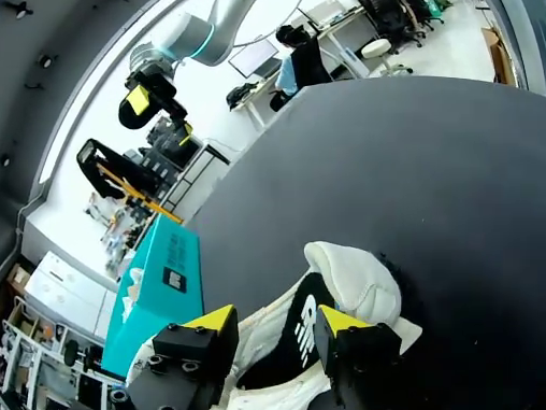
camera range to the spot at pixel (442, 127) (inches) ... 9.6
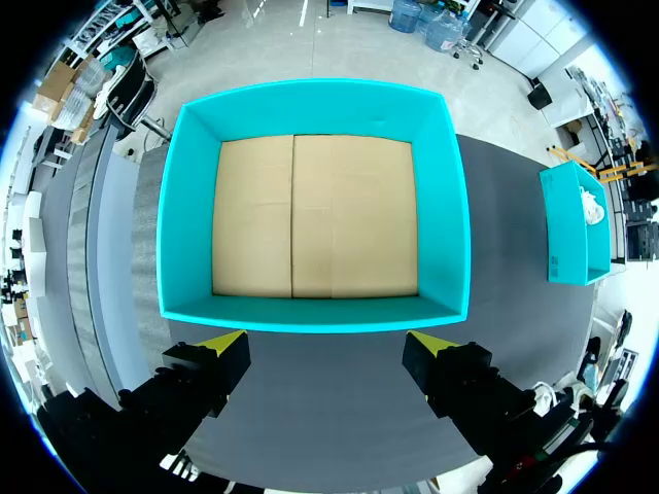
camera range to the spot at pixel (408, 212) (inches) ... 13.6
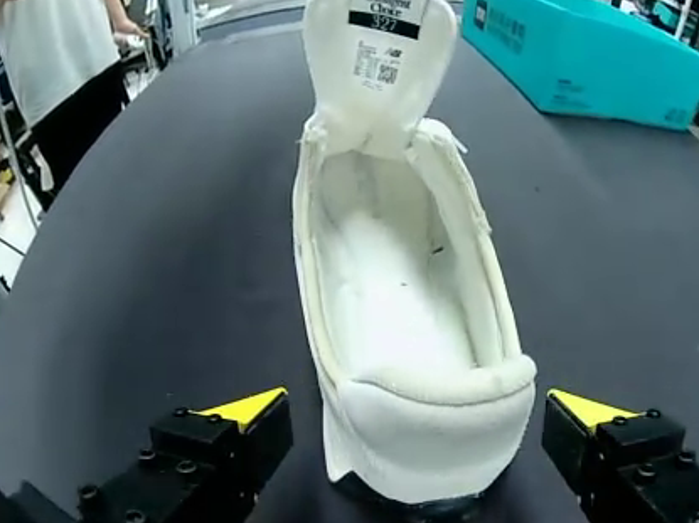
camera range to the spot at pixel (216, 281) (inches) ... 9.5
